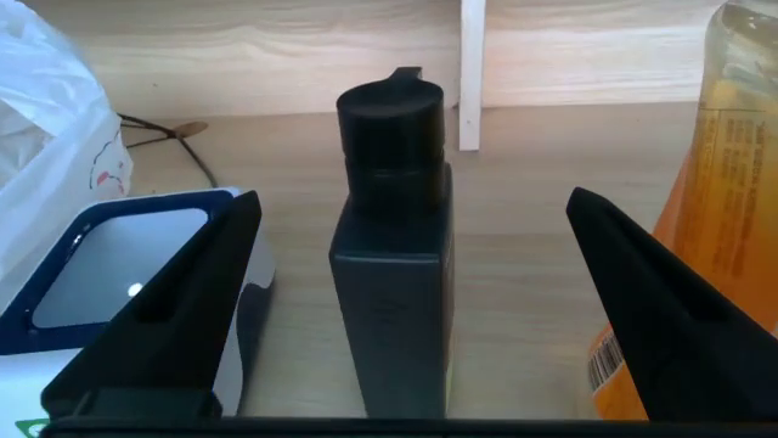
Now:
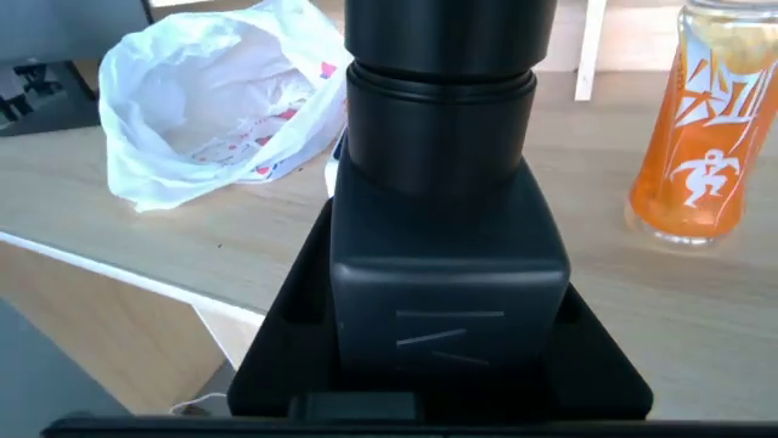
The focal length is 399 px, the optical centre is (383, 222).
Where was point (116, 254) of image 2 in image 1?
out of view
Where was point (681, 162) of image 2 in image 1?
hidden
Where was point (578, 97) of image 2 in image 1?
[463, 146]
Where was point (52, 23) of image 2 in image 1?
out of view
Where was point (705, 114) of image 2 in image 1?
out of view
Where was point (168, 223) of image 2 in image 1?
out of view
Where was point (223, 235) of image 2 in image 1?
out of view
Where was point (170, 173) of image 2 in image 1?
out of view
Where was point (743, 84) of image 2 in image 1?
out of view
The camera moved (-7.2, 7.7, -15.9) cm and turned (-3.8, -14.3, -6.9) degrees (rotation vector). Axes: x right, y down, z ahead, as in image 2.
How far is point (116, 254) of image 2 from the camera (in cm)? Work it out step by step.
Same point in image 1: out of view, so can't triangulate
Depth ≈ 39.4 cm
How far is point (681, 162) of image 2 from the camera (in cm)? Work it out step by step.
Same point in image 1: hidden, so can't triangulate
Depth ≈ 23.7 cm
